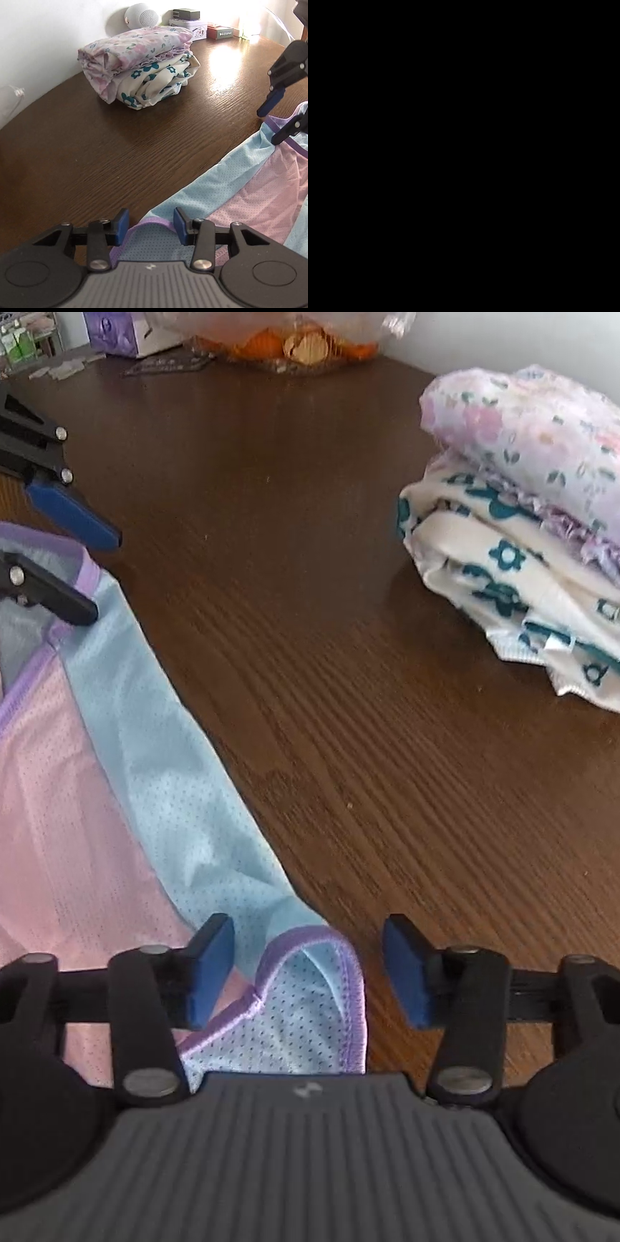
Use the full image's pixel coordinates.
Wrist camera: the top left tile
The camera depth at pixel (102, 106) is 27.5 cm.
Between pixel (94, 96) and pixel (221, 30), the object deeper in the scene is pixel (221, 30).
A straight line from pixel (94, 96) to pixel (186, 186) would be 22.9 cm long.
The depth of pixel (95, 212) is 17.5 cm.
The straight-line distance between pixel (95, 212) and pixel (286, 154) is 25.1 cm.
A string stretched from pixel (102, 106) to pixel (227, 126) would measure 19.5 cm.
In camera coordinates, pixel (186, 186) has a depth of 17.8 cm.
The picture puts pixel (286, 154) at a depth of 18.8 cm.
